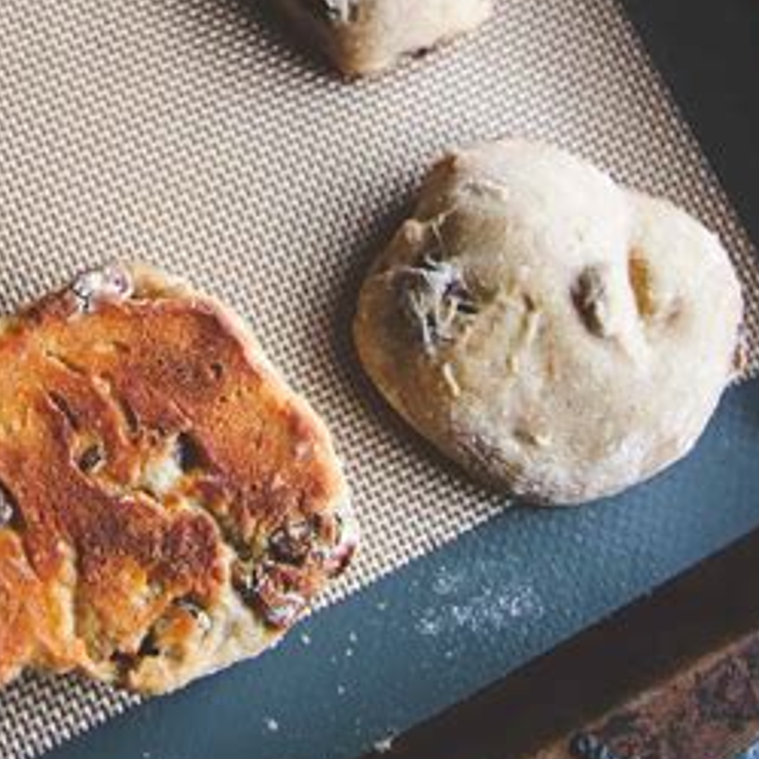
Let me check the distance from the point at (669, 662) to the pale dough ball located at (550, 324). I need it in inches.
The direct distance between the point at (669, 662) and the pale dough ball located at (550, 324) works out to 2.5 inches.
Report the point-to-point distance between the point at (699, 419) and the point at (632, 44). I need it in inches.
The segment joining the point at (699, 419) and the point at (632, 44) has a length of 3.0 inches.
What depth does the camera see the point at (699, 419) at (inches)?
Measured from the camera, the point at (699, 419) is 21.3 inches away.
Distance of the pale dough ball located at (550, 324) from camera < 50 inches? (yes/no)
Yes
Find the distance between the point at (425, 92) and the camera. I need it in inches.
The estimated depth of the point at (425, 92) from the camera is 22.1 inches.
